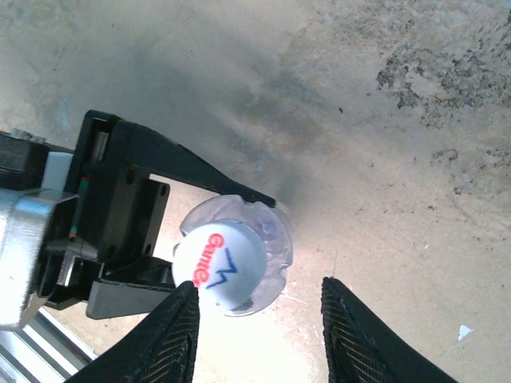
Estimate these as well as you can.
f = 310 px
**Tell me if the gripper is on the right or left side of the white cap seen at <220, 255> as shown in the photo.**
right

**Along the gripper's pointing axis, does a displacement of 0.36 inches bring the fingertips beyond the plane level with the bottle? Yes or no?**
no

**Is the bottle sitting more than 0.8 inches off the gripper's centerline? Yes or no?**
no

